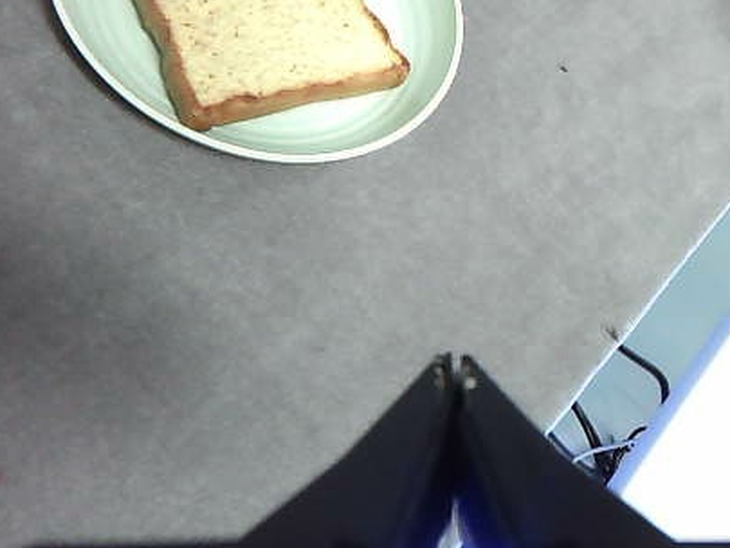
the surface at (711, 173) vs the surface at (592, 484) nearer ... The surface at (592, 484)
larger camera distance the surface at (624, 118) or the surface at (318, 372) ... The surface at (624, 118)
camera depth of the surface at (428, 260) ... 0.40 m
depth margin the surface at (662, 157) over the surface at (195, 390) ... 0.12 m
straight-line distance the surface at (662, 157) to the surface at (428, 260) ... 0.17 m
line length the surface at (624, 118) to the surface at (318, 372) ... 0.24 m
